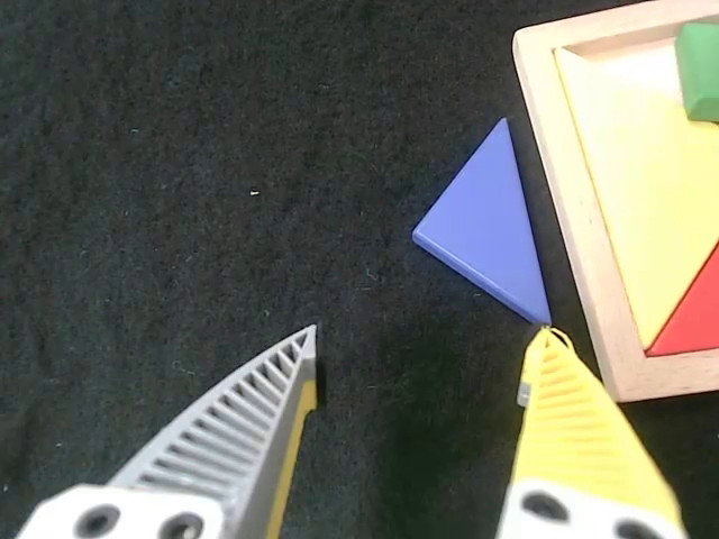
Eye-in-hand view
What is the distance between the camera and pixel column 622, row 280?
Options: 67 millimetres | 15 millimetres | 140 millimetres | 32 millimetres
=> 140 millimetres
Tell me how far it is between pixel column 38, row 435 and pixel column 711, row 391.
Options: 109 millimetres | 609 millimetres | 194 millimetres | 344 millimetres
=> 194 millimetres
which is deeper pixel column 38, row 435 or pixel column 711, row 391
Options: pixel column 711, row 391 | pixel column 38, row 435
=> pixel column 38, row 435
